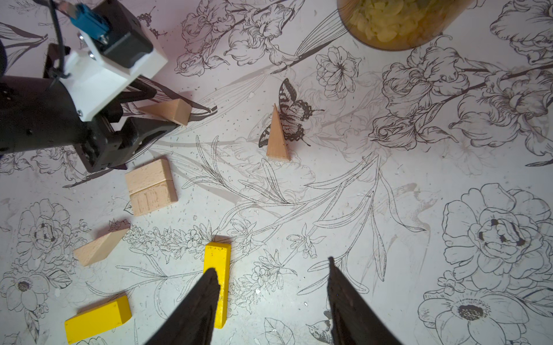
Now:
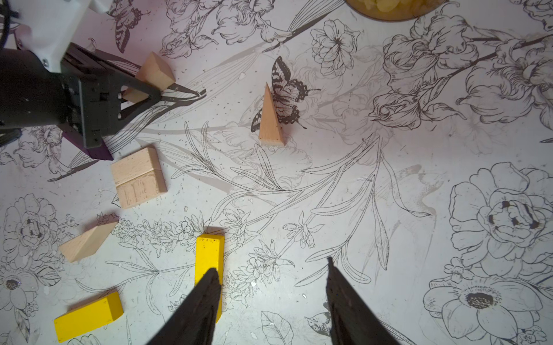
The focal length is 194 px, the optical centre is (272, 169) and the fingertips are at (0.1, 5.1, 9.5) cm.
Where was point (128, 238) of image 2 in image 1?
[139, 244]
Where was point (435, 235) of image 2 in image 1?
[429, 249]
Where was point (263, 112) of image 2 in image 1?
[271, 130]
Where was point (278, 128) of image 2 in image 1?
[284, 146]
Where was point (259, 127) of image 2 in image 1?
[267, 144]
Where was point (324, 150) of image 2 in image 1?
[326, 166]
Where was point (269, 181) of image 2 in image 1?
[275, 194]
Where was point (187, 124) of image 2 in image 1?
[199, 138]
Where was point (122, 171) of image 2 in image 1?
[136, 180]
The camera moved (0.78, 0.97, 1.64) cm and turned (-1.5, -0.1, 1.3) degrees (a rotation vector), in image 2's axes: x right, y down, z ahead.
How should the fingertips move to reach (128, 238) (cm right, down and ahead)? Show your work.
In image 1: (139, 244)
Lens distortion: small
Corrected for the turn = (139, 244) rotated by (1.5, 0.1, -1.3) degrees = (142, 241)
Shift in x = 142 − 128 = 14 px
Pixels from centre = 142 − 272 = -130 px
Depth = (focal length × move right − pixels from centre × move ahead) ÷ shift = (194 × 0.78 − (-130) × 1.64) ÷ 14 = (151.32 − (-213.2)) ÷ 14 = 364.52 ÷ 14 = 26.0 cm
Right of the camera ≈ -19.3 cm
Down from the camera ≈ 8.7 cm
Offset = (right, down, depth) − fingertips = (-19.3, 8.7, 26.0) − (0.1, 5.1, 9.5) = (-19.4, 3.6, 16.5) cm
Is that point where the fingertips would close? no
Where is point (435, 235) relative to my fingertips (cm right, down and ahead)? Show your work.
In image 1: (429, 249)
Lens distortion: small
Corrected for the turn = (429, 249) rotated by (1.5, 0.1, -1.3) degrees = (430, 240)
Shift in x = 430 − 435 = -5 px, too small to triangulate
Depth ≈ 20.3 cm
Right of the camera ≈ 17.1 cm
Down from the camera ≈ 6.5 cm
Offset = (right, down, depth) − fingertips = (17.1, 6.5, 20.3) − (0.1, 5.1, 9.5) = (17.0, 1.4, 10.8) cm
Is that point where the fingertips would close? no
